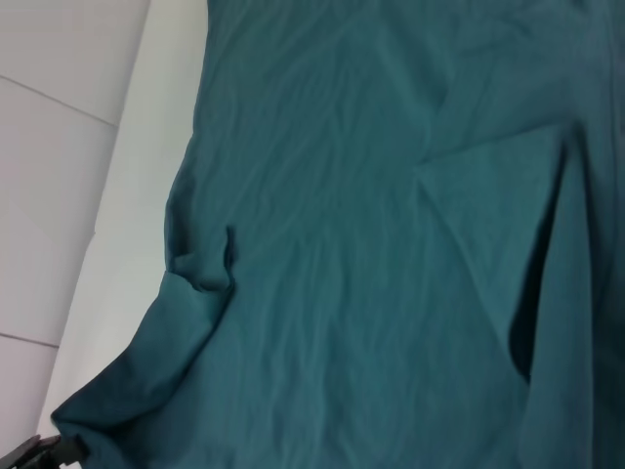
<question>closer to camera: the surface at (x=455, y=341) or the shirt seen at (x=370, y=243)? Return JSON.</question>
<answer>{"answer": "surface at (x=455, y=341)"}</answer>
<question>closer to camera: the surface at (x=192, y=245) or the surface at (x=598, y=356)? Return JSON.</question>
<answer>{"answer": "surface at (x=598, y=356)"}</answer>
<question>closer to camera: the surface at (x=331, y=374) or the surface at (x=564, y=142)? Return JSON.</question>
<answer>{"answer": "surface at (x=564, y=142)"}</answer>
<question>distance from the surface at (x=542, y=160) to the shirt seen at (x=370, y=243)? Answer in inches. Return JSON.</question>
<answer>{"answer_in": 4.7}</answer>
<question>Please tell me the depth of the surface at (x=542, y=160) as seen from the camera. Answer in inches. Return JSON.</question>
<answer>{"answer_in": 10.9}</answer>
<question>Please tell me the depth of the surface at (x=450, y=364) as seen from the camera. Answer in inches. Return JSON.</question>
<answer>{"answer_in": 11.9}</answer>
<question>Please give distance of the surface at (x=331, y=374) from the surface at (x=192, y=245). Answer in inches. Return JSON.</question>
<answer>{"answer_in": 10.4}</answer>
